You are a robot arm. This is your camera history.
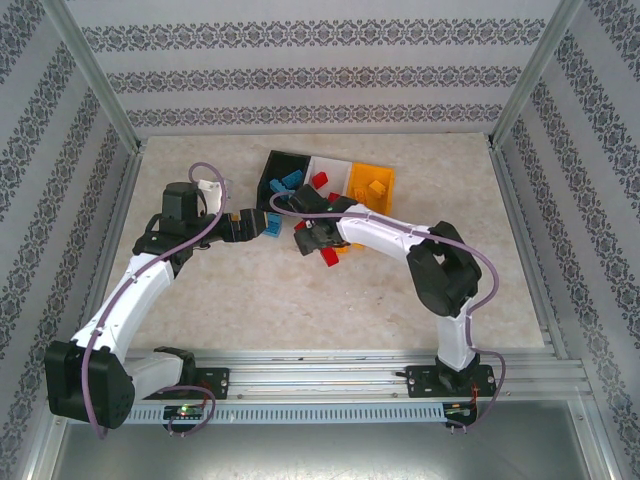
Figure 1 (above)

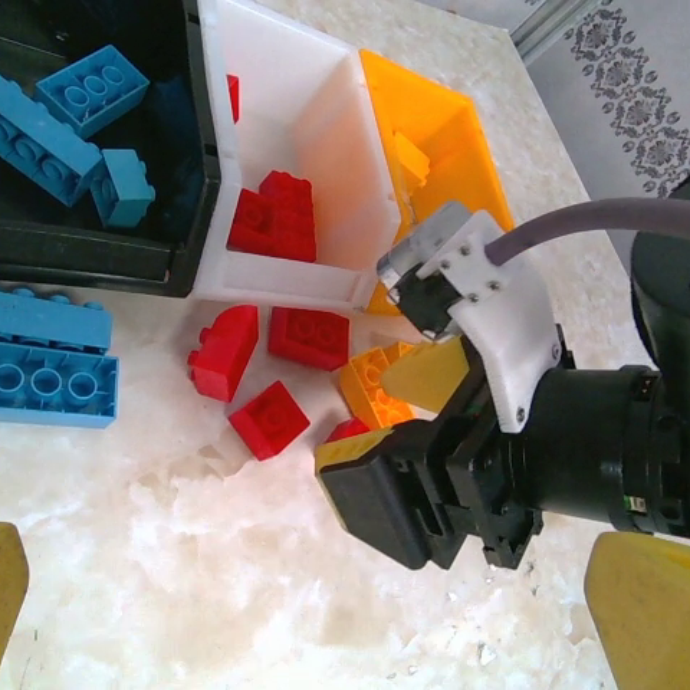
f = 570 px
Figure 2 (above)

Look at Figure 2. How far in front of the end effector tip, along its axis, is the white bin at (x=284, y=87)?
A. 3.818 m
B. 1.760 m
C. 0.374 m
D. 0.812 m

C.

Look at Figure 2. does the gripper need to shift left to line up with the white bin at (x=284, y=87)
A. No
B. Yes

B.

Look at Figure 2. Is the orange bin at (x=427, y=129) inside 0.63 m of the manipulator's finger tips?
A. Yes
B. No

A.

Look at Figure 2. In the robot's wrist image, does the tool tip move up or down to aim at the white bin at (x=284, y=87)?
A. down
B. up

B.

